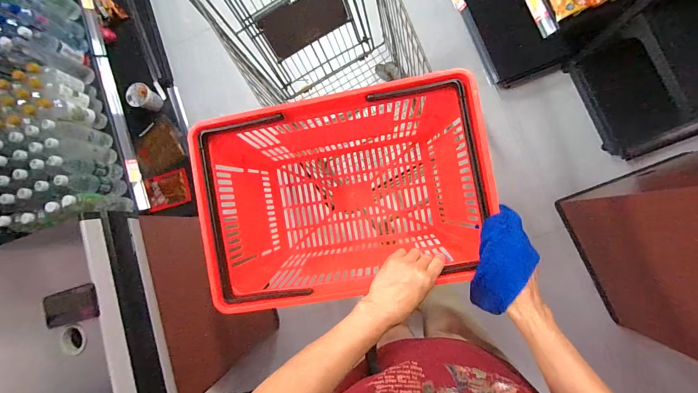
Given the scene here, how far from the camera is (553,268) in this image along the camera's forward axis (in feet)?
4.106

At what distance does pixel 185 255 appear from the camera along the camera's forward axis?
0.991 m

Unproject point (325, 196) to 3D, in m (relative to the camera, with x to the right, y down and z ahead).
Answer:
(-0.058, -0.001, 0.735)

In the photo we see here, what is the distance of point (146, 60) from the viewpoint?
1.523m

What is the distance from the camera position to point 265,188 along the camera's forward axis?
70.3 cm

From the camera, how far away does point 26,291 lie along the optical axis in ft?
3.610

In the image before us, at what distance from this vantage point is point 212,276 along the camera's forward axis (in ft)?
1.659

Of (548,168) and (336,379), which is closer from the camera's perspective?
(336,379)

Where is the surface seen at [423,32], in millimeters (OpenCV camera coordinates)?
(369, -816, 1504)

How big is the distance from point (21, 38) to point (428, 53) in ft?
5.162

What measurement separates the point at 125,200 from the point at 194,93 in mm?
966

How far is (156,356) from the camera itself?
0.723 m

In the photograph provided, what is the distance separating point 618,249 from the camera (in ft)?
3.286

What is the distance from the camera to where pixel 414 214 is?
710mm

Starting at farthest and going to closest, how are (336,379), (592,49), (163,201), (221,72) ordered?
1. (221,72)
2. (163,201)
3. (592,49)
4. (336,379)

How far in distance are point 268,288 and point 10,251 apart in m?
1.045

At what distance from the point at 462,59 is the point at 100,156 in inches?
60.89

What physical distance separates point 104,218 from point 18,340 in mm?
872

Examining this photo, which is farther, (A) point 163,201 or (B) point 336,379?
(A) point 163,201

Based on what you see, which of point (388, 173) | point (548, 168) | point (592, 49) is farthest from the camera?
point (548, 168)

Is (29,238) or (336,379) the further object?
(29,238)

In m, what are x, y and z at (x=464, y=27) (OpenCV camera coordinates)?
(0.514, -0.754, 1.345)

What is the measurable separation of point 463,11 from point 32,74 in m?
1.621
